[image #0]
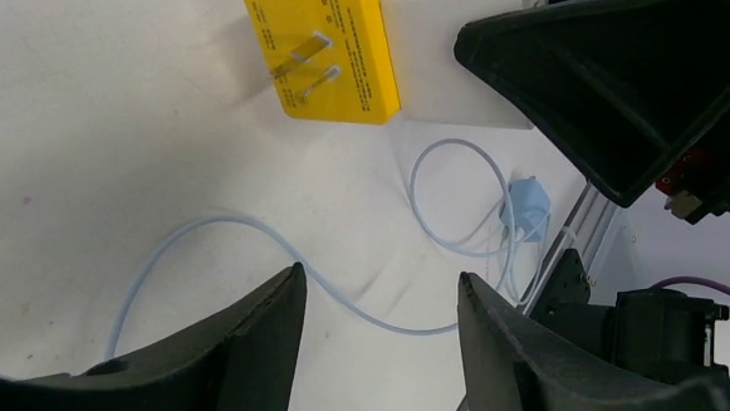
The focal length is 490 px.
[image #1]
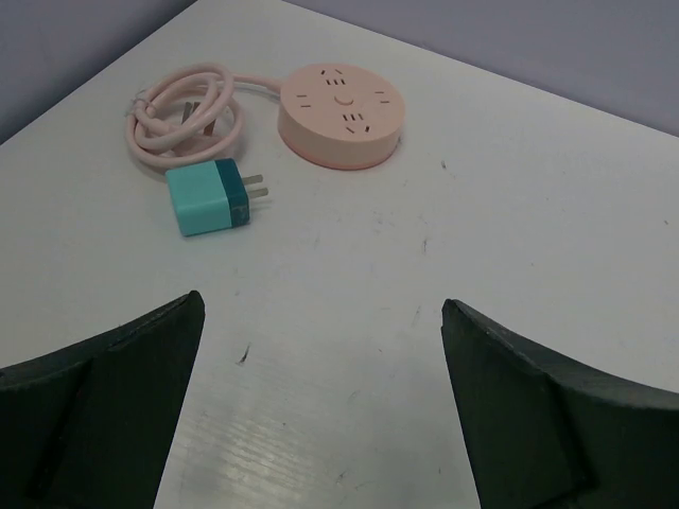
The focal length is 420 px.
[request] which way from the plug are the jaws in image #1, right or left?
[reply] right
